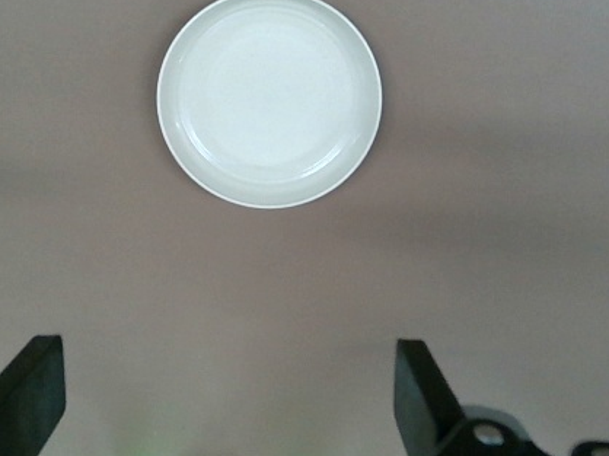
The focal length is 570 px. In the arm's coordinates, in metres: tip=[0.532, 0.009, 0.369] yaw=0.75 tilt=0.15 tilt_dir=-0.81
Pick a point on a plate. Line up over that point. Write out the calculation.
Plate: pixel (270, 82)
Spot straight below the gripper: (255, 106)
Error right in the image ~ 0.014 m
Error up in the image ~ 0.022 m
Image right, in the arm's axes = (cos(yaw), sin(yaw)) = (cos(0.75), sin(0.75)) = (0.732, 0.682)
Image up, in the arm's axes = (-sin(yaw), cos(yaw)) = (-0.682, 0.732)
Move = error right * image right + error up * image up = 0.014 * (0.732, 0.682) + 0.022 * (-0.682, 0.732) = (-0.005, 0.026) m
New position = tip + move = (0.532, 0.009) + (-0.005, 0.026) = (0.527, 0.035) m
Length of the move = sqrt((-0.005)**2 + 0.026**2) = 0.026 m
Lined up already (within 0.02 m)? 0.026 >= 0.02, so no
